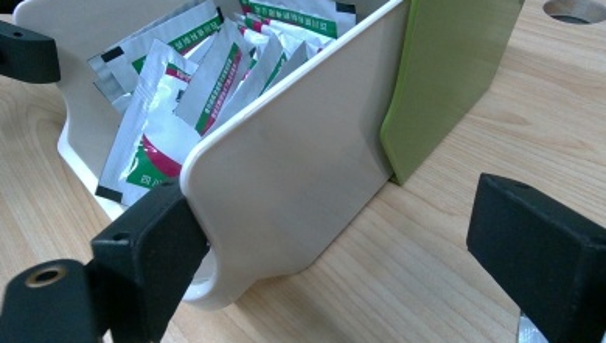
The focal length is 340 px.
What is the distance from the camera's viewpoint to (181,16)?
18.5 centimetres

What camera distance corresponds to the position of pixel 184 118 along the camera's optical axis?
0.497ft

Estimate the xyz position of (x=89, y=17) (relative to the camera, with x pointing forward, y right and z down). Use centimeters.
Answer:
(15.9, -10.0, -7.2)

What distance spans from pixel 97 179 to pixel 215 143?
5.14 inches

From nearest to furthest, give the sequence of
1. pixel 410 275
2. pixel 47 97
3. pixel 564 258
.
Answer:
pixel 564 258 < pixel 410 275 < pixel 47 97

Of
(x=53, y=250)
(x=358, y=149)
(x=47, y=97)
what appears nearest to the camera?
(x=358, y=149)

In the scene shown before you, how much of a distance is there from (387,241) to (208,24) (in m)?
0.159

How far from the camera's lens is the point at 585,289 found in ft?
0.206

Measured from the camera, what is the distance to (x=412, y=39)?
11.4 cm

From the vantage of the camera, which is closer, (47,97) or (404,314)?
(404,314)

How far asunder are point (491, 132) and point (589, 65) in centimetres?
11.1

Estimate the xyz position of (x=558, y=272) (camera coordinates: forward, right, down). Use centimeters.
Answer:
(6.7, 5.1, 2.0)

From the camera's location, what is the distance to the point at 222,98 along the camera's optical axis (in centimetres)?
15.8

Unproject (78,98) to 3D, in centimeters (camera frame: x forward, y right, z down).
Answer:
(17.0, -11.3, -3.7)

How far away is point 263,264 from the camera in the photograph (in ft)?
0.430

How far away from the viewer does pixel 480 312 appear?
0.152m

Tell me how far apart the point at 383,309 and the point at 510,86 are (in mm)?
194

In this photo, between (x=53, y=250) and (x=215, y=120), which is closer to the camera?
(x=215, y=120)

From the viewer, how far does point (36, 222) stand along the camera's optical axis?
21.1 cm

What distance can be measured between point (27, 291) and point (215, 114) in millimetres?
112

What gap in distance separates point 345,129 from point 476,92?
0.145 meters

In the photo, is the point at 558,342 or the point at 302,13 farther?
the point at 302,13

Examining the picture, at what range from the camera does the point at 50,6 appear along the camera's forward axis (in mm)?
147
